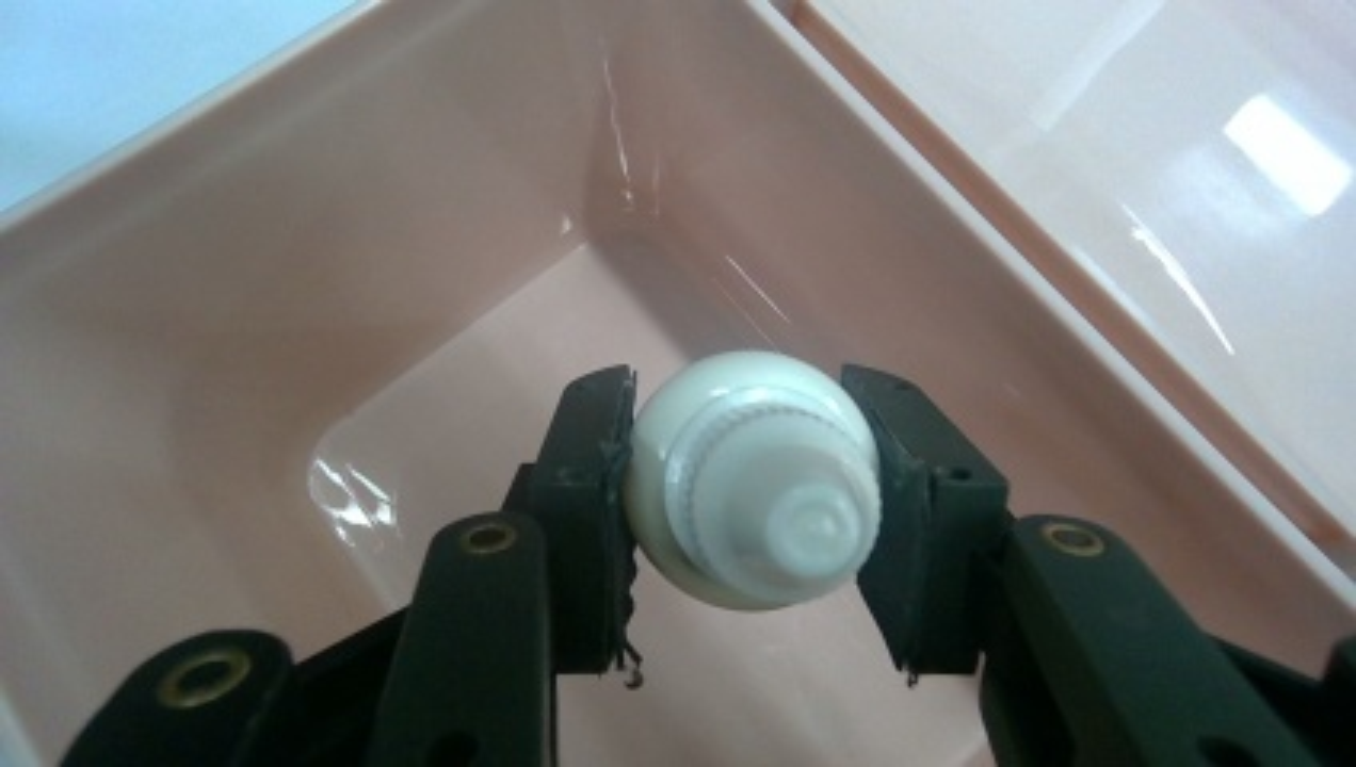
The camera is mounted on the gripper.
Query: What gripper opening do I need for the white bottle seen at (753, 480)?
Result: 1.1 inches
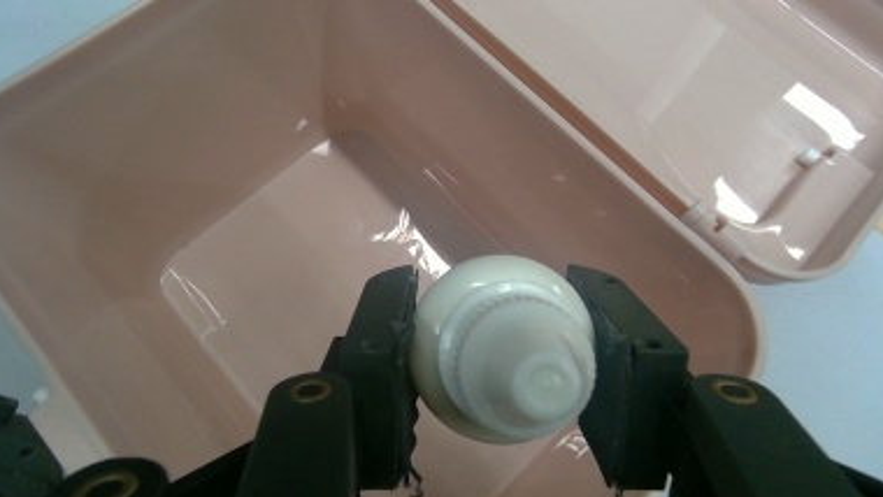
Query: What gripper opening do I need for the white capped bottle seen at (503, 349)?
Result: 1.1 inches
